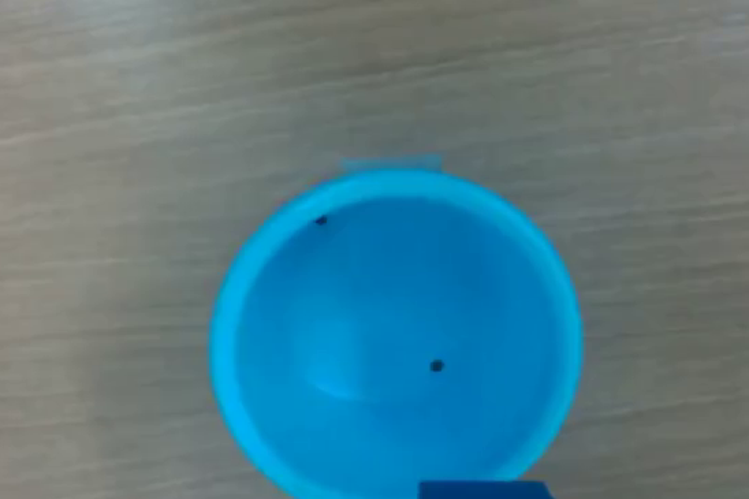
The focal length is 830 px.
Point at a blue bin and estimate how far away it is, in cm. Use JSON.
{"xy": [398, 324], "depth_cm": 29.6}
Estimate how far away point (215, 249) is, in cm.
29.0
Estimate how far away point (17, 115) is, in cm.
27.6
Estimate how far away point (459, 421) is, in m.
0.270
